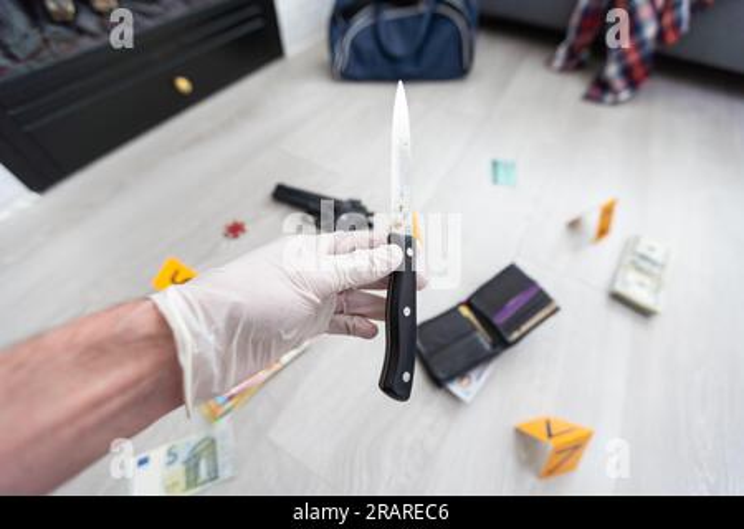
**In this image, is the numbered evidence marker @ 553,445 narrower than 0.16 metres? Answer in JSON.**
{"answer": true}

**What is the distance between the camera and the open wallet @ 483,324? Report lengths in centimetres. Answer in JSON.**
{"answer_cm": 52.3}

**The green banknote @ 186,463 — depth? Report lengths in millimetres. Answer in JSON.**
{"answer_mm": 449}

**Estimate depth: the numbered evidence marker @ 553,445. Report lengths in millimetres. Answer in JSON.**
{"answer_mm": 419}

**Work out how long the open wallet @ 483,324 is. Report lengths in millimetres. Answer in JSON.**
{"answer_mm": 173}

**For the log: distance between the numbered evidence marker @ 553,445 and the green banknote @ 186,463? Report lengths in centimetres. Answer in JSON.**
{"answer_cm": 38.4}

